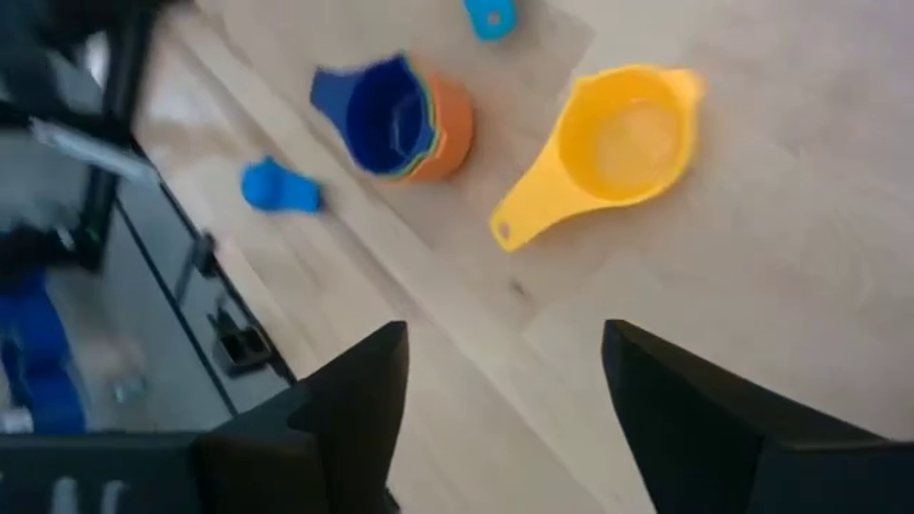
For alignment with the handle near <547, 199>, the direction of travel is right.
The approach depth from the fingertips to the handle near <547, 199> is about 16 centimeters.
